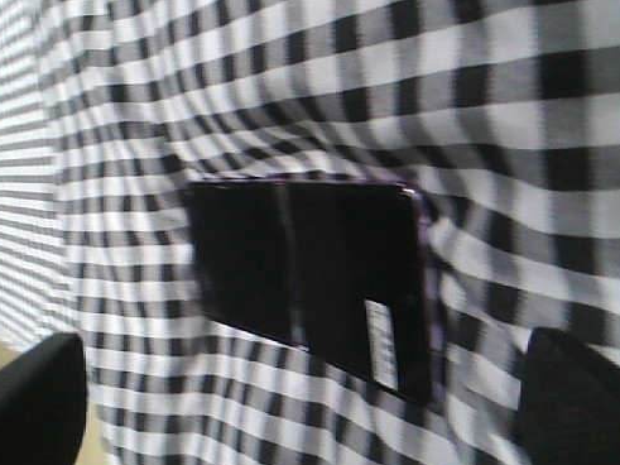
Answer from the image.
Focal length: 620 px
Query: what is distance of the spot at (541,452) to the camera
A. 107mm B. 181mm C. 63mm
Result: A
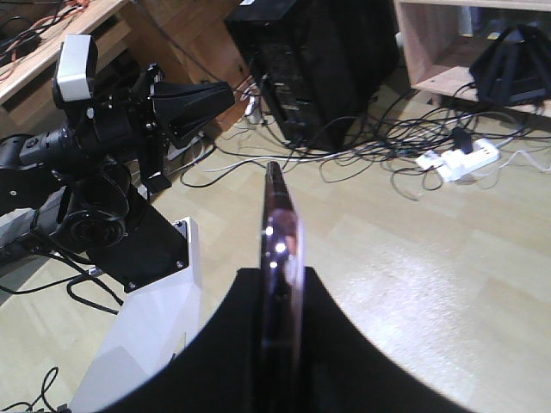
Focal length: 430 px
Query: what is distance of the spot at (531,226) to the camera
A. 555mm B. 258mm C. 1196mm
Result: C
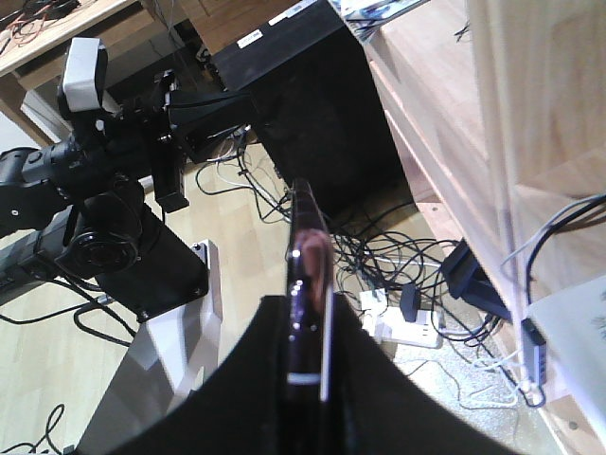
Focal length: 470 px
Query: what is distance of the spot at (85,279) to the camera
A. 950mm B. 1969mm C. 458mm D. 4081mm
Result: C
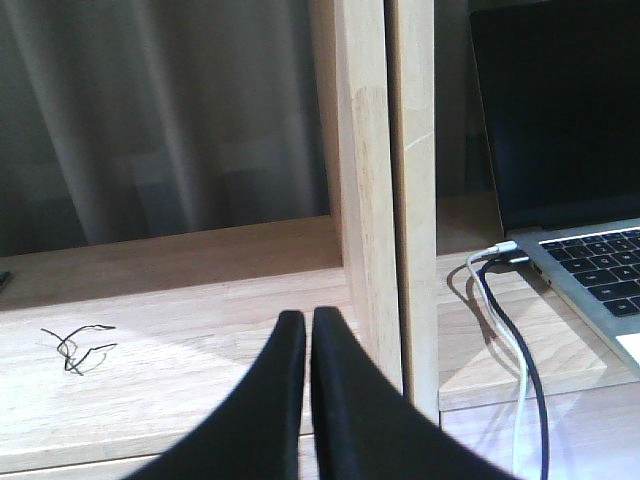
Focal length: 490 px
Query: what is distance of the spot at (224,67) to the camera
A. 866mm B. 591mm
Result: B
